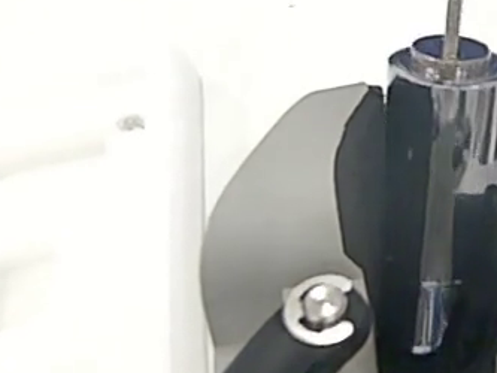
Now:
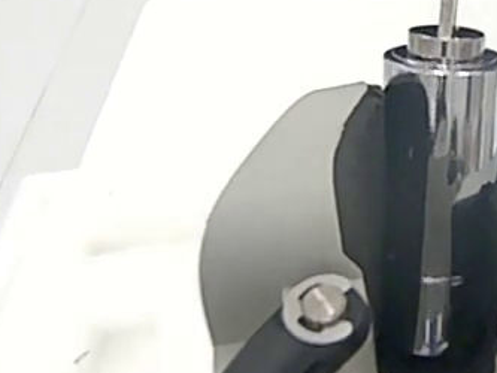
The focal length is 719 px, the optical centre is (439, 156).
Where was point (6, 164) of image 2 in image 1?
out of view
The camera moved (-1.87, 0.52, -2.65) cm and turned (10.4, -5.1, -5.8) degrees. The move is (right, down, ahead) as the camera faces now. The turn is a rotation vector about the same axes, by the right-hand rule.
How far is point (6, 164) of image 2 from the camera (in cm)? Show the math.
In image 1: out of view, so can't triangulate
Depth ≈ 144.6 cm
